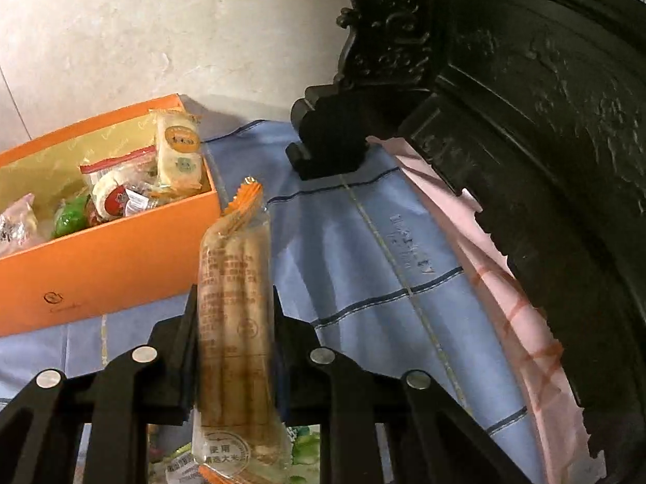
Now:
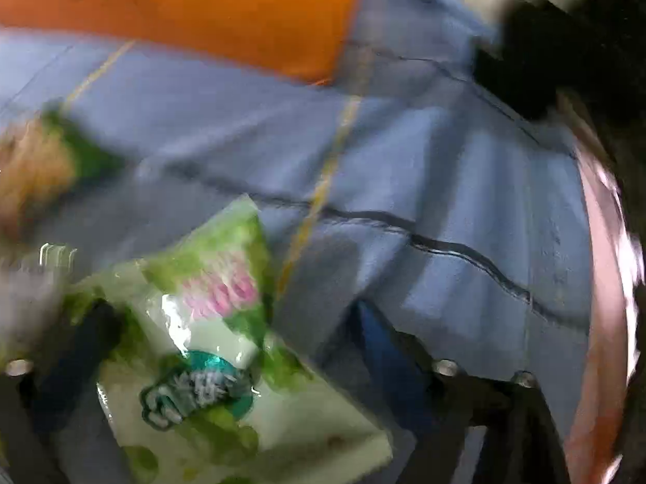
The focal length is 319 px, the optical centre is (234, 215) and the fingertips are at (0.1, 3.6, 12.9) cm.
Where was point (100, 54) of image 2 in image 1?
[97, 328]
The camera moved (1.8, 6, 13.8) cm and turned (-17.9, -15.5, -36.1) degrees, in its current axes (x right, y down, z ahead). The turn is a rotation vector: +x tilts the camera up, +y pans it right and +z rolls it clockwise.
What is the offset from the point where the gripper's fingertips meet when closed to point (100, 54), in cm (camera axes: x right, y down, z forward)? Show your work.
Match in image 1: (97, 328)
Lens distortion: too large to triangulate
Depth ≈ 19.2 cm
Right of the camera ≈ -9.5 cm
Down from the camera ≈ -11.5 cm
From the fingertips = (right, down, depth) − fingertips = (-9.5, -11.5, 19.2) − (0.1, 3.6, 12.9) = (-9.6, -15.1, 6.3) cm
Between the fingers? no
